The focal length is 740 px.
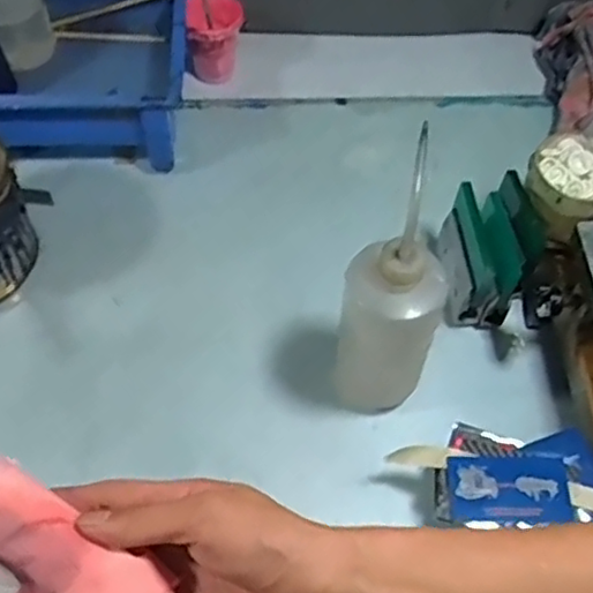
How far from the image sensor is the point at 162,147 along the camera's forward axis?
29.44 inches

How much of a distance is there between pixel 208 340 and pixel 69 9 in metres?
0.46

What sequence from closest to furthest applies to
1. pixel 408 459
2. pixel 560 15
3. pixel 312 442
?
pixel 408 459 < pixel 312 442 < pixel 560 15

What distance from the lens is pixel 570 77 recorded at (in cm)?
83.7

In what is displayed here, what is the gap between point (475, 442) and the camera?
1.806 feet

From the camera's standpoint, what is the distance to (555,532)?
14.07 inches

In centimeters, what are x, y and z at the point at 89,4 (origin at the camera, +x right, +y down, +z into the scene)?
(-23.3, -33.0, 87.7)

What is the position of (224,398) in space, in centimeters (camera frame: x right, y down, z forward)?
(-6.2, 8.9, 64.4)

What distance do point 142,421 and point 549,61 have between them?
625 mm

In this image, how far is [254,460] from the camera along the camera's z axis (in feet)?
2.03

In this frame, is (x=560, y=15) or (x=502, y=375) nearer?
(x=502, y=375)

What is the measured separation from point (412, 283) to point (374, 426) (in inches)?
6.34

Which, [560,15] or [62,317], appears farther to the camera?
[560,15]

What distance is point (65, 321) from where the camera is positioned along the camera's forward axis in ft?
2.24

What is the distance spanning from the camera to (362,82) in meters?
1.13

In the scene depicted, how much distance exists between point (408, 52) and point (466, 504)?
0.72m

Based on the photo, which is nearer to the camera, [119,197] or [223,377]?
[223,377]

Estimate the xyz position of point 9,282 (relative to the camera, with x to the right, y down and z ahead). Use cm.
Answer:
(-25.1, -1.2, 67.1)

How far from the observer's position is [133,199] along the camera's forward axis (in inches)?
29.17

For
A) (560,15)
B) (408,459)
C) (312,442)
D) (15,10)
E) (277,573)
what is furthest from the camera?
(560,15)

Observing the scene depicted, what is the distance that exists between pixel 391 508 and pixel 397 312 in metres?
0.17

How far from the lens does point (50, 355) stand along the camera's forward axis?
0.67 meters

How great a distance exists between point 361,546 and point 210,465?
0.980ft
